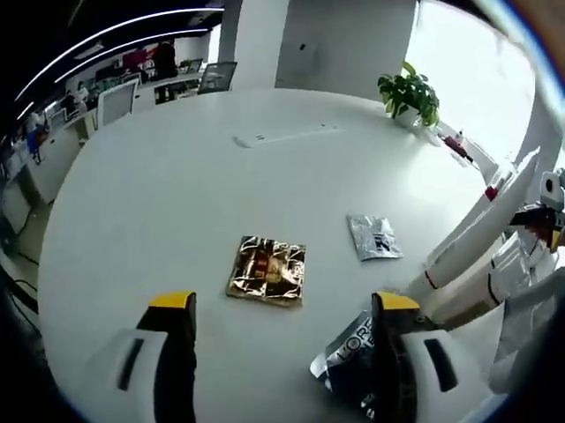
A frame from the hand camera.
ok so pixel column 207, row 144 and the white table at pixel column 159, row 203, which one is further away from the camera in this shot pixel column 207, row 144
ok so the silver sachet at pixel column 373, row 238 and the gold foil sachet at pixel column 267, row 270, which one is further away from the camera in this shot the silver sachet
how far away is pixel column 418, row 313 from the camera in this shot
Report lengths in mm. roughly 70 mm
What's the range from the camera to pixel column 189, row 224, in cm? roughly 18.0 cm
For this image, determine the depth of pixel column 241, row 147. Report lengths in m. roughly 0.305 m
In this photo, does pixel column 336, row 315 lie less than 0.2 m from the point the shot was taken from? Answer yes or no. yes
